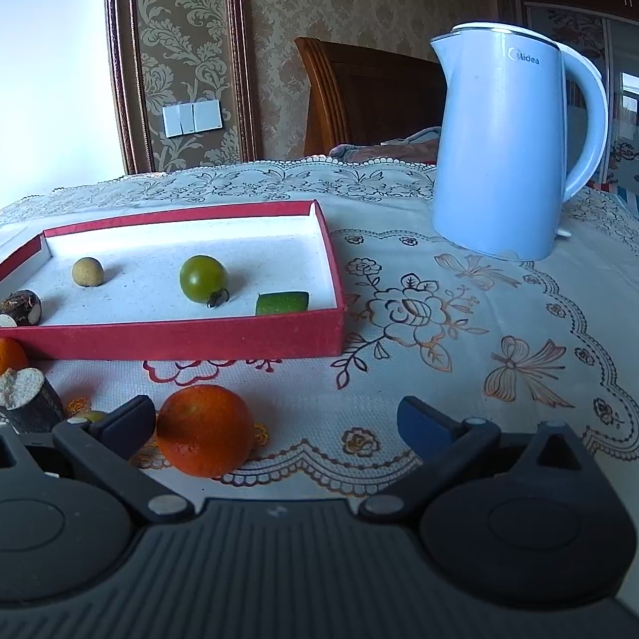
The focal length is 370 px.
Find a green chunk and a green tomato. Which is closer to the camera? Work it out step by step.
Green chunk: pixel (277, 302), depth: about 20.8 cm
Green tomato: pixel (203, 277), depth: about 24.9 cm
Comparison: 20.8 < 24.9
Closer to the camera: green chunk
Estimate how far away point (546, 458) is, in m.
0.066
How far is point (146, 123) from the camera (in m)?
0.859
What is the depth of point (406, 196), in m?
0.466
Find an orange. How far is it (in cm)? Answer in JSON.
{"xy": [203, 425], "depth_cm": 14.2}
